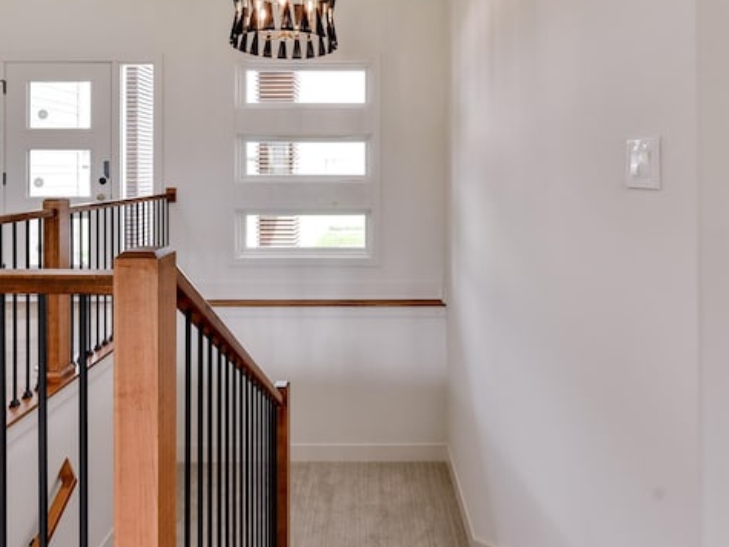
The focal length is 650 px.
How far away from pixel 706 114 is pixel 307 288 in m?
4.23

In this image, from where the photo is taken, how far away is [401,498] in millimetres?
4592

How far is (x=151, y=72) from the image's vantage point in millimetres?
5209

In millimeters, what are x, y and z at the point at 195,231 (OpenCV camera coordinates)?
(-1367, -343, 5265)

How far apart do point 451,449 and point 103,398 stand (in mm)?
2496

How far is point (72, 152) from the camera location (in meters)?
5.27

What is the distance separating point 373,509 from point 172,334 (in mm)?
3587

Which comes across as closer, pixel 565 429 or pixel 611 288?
pixel 611 288

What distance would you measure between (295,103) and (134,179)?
4.75ft

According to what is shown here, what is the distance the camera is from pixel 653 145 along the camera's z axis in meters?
1.41

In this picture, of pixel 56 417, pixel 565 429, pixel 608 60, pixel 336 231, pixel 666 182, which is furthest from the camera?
pixel 336 231

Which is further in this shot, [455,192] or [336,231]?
[336,231]

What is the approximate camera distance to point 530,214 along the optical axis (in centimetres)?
243

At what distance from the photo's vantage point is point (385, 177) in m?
5.22

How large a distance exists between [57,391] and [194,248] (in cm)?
222

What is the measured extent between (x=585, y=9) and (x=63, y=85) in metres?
4.63

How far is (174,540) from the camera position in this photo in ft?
3.93

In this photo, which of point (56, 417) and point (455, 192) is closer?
point (56, 417)

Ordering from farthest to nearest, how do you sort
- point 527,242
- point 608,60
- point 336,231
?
point 336,231 → point 527,242 → point 608,60

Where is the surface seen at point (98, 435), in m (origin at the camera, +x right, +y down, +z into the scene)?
(-1.53, 0.93, 3.78)

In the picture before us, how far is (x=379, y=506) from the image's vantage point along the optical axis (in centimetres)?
446

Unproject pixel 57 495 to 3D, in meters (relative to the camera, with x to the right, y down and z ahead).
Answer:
(-1.55, 1.12, 3.32)

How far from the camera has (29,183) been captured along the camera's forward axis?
5.26 m
